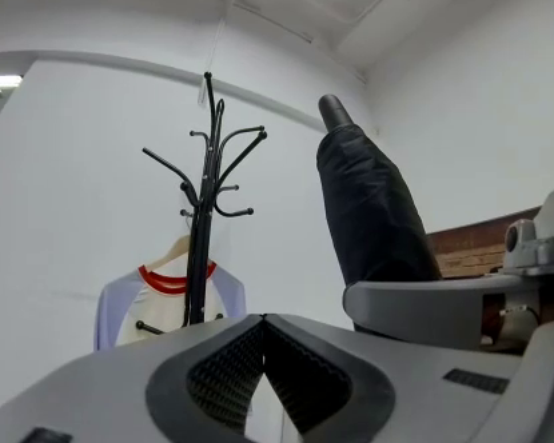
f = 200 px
The point at column 212, row 66 or the coat rack at column 203, row 188: which one is farther away from the camera? The farther one is the point at column 212, row 66.
The point at column 306, row 162 or the point at column 291, row 343: which one is farther away from the camera? The farther one is the point at column 306, row 162.
The point at column 196, row 254 or the point at column 267, row 222: which one is farther away from the camera? The farther one is the point at column 267, row 222.
